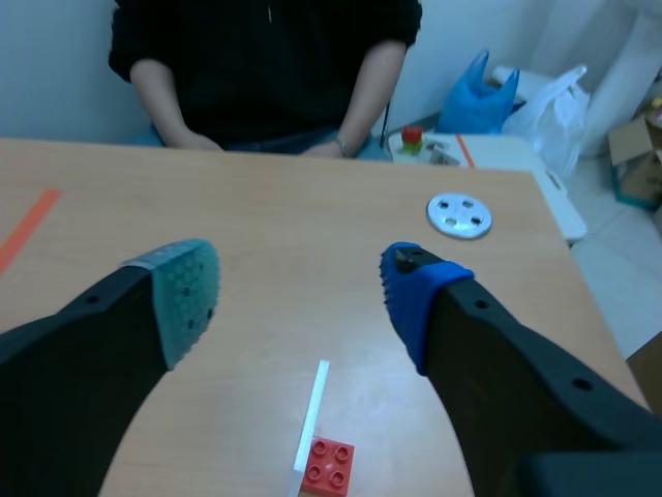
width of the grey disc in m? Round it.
0.07
